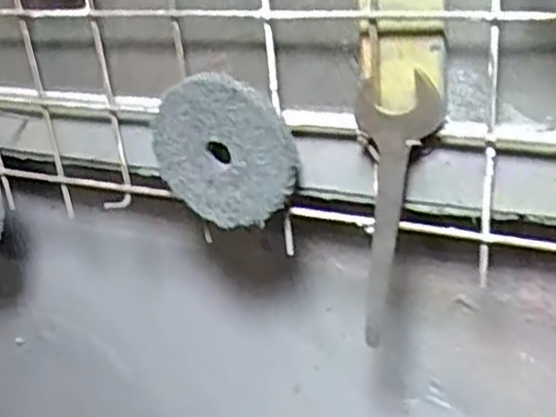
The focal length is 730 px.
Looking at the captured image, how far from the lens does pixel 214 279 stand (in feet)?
1.811

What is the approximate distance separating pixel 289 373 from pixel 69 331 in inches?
8.58

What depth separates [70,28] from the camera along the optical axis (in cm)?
45.4

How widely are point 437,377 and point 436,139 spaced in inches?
8.01

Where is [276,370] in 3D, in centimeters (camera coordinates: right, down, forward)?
(-0.1, 12.7, 57.0)

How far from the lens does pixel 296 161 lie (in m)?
0.393

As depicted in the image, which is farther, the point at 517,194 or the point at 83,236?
the point at 83,236

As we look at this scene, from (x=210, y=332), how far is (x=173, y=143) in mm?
219

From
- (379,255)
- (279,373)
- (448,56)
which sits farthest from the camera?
(279,373)

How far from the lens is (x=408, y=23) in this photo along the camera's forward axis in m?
0.343

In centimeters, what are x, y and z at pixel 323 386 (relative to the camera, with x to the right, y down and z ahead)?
(3.4, 13.6, 55.9)

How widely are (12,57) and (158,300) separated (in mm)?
224

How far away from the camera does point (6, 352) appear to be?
2.334 ft

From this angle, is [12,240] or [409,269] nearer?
[409,269]

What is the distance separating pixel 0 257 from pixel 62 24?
0.879ft

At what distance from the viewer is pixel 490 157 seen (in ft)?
1.162

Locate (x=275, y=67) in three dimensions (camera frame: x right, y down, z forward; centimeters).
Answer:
(-0.2, -7.6, 39.4)

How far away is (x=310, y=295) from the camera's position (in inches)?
20.18

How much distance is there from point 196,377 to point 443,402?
0.215m

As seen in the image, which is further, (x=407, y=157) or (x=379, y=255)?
(x=379, y=255)

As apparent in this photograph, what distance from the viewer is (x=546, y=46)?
33.4 cm

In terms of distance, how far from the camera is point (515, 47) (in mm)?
336

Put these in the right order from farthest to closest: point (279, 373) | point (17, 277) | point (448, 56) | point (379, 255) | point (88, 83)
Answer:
point (17, 277) > point (279, 373) > point (88, 83) > point (379, 255) > point (448, 56)
